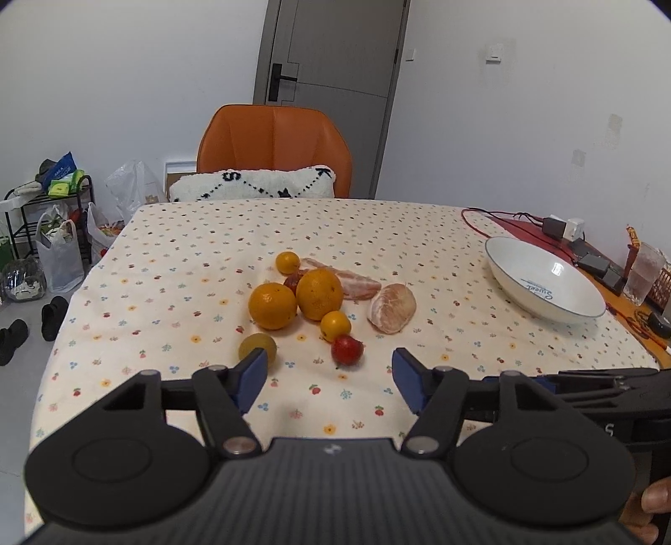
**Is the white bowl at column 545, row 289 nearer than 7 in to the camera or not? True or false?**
false

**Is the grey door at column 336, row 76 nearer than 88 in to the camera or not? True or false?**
true

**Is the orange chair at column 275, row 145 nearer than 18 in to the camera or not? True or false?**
false

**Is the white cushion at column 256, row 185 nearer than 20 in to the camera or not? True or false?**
false

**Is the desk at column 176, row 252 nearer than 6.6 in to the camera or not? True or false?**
false

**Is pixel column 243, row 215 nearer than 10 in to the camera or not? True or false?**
false

